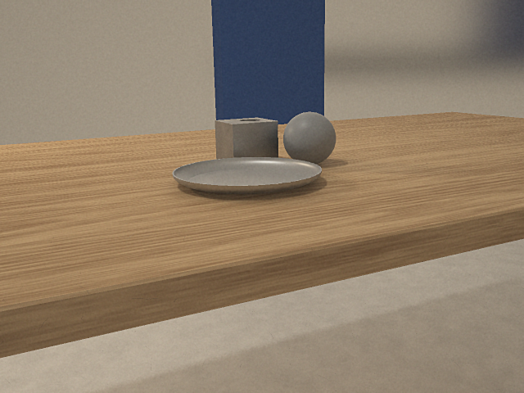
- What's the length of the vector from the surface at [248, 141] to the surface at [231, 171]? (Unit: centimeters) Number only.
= 7
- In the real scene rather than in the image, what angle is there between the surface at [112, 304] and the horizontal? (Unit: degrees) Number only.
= 90
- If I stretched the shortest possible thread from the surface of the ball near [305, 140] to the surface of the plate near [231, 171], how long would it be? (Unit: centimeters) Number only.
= 2
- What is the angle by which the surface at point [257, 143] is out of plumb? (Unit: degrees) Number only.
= 0
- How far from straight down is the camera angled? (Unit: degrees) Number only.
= 76
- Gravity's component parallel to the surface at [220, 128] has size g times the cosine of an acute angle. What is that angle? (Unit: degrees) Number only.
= 0
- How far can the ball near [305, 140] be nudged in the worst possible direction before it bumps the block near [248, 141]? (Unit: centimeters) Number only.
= 1
